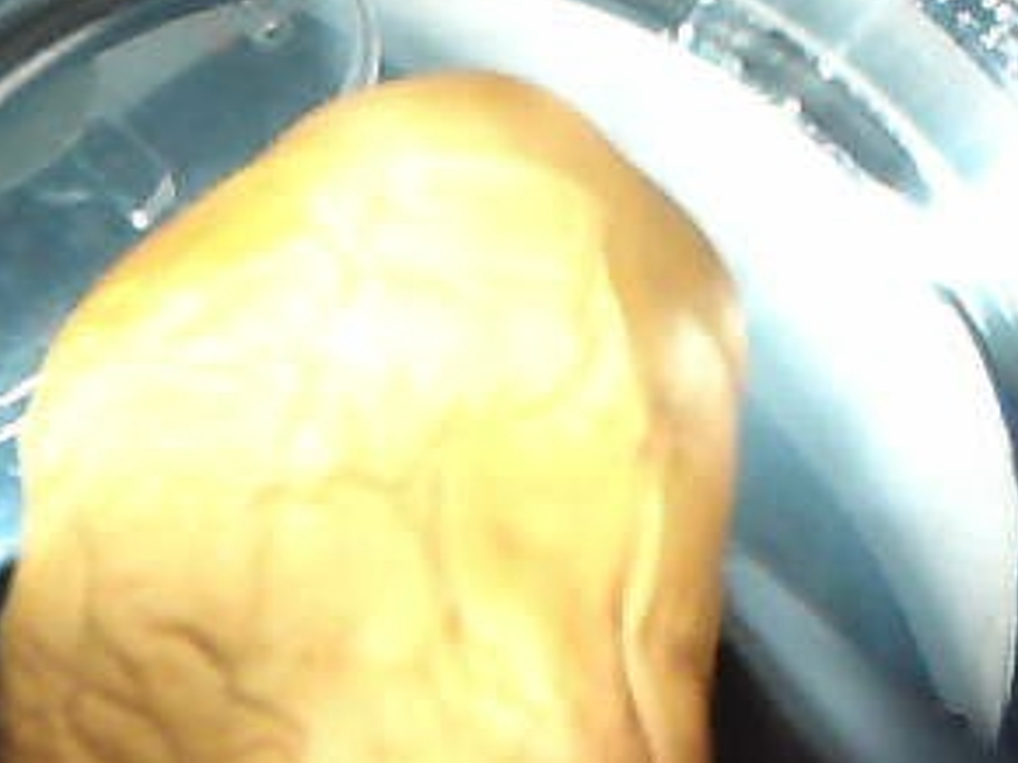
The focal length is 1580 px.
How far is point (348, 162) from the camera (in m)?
0.100
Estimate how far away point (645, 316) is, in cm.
9.6
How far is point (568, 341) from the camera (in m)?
0.094
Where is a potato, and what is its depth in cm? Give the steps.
Pixel: (355, 642)
Endpoints: (22, 559), (718, 588)
Size in the image = √((718 − 22)² + (588 − 559)²) = 697 px
Physical size ≈ 4.2 cm
Depth = focal length × physical size / size in the image = 1580 × 4.2 / 697 = 9.5 cm
